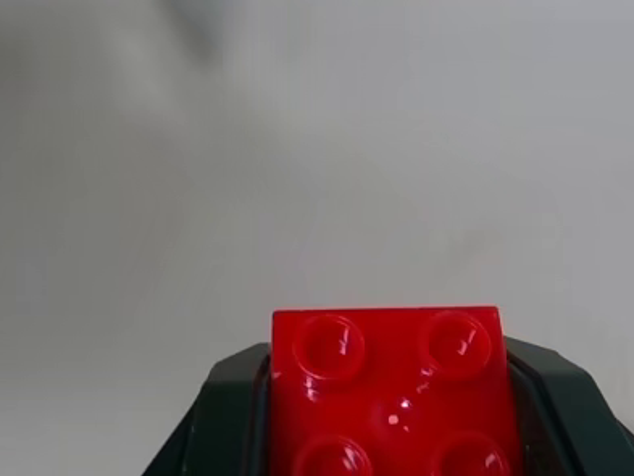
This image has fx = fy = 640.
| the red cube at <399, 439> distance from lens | 75 mm |
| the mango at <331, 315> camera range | not in the image |
